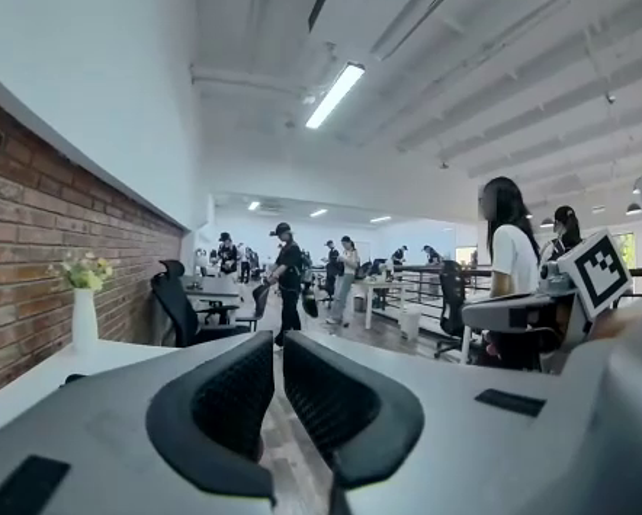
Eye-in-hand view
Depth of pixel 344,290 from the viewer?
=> Around 396.7 cm
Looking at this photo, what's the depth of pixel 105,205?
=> Around 73.0 cm
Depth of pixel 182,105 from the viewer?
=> Around 133.8 cm
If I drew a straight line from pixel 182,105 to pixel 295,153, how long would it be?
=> Around 228.2 cm
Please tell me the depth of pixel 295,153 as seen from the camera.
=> Around 344.4 cm
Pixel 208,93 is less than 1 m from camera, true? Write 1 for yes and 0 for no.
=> 0
